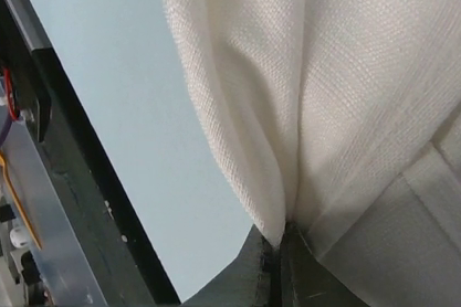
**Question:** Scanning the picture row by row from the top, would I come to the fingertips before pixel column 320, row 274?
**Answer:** yes

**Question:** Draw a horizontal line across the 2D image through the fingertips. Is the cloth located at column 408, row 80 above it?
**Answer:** yes

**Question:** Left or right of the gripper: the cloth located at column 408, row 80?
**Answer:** right

